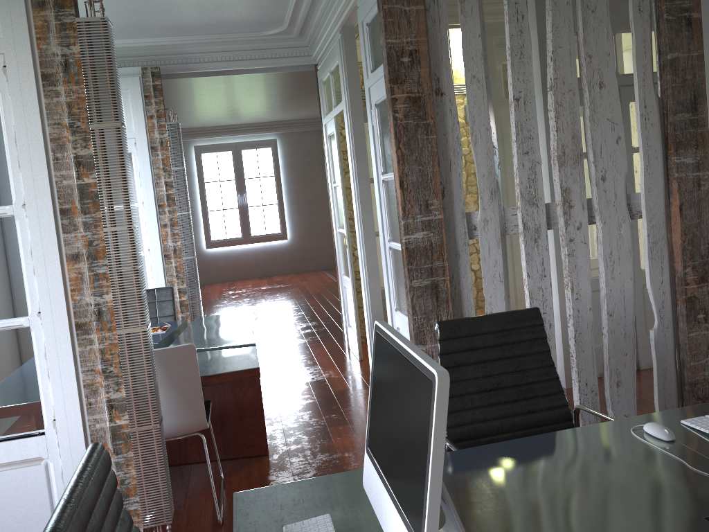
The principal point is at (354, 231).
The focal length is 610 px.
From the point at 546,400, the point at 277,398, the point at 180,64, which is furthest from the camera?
the point at 180,64

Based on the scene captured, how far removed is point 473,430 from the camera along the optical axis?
7.21 feet

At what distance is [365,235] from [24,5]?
2974mm

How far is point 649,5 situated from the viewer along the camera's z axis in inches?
107

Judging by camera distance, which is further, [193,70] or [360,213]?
[193,70]

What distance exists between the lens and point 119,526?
1375mm

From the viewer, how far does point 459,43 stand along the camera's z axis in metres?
6.20

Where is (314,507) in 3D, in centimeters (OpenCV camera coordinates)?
(-10, 72, 159)

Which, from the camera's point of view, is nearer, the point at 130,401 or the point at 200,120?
the point at 130,401

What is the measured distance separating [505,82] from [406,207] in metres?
6.37

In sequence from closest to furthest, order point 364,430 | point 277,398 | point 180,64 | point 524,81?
1. point 524,81
2. point 364,430
3. point 277,398
4. point 180,64

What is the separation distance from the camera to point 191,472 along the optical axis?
11.8 ft

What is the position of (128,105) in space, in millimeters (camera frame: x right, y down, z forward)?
(-1963, -1094, 5322)

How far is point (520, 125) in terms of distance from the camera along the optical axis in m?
2.63

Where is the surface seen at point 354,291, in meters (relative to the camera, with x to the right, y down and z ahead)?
(0.00, 0.53, 5.49)

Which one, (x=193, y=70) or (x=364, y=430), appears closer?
(x=364, y=430)

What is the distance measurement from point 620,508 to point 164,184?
4701mm

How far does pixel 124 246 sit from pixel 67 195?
0.29m

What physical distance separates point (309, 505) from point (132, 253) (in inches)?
49.1

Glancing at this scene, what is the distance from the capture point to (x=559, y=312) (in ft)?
14.0

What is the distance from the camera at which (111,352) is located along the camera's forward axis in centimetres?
240

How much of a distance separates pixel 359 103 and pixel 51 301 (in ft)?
9.70

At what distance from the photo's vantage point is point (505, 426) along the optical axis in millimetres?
2217
